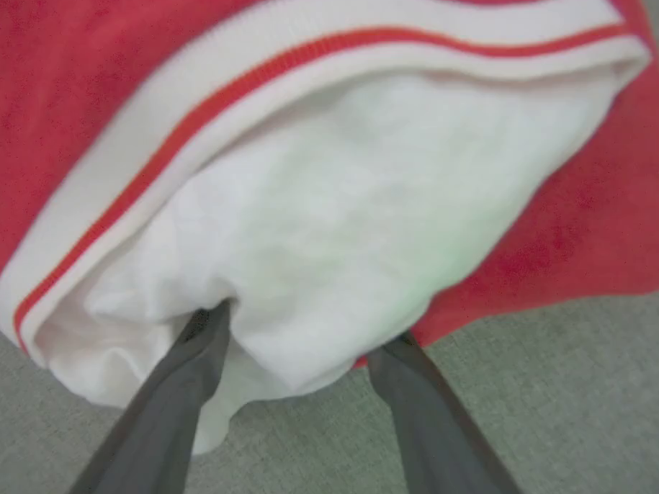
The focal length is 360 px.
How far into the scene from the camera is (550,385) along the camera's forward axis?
0.399ft

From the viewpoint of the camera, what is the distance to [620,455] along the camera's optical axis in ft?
0.41

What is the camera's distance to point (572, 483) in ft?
0.41

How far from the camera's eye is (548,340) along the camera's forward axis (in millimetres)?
121

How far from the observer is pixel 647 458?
0.12 m

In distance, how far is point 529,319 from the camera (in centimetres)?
12.1

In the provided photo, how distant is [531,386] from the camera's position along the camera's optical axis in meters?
0.12

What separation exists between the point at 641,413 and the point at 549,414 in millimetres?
32

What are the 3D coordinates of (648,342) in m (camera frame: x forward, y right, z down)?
(0.123, 0.105, 0.032)

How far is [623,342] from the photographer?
0.403 feet

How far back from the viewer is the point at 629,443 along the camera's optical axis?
124 millimetres

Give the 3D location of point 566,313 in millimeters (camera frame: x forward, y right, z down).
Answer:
(122, 77, 22)

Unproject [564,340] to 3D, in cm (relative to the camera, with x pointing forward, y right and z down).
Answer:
(12.1, 7.6, 3.1)
